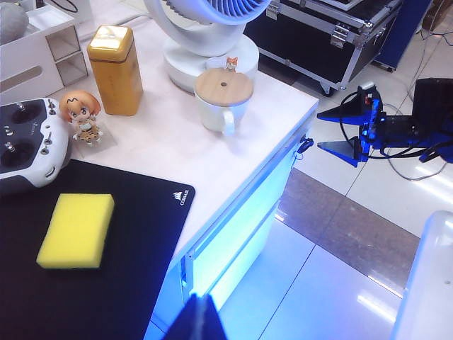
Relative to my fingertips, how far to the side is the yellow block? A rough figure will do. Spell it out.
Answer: left by eight inches
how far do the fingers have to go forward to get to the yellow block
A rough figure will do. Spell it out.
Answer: ten inches
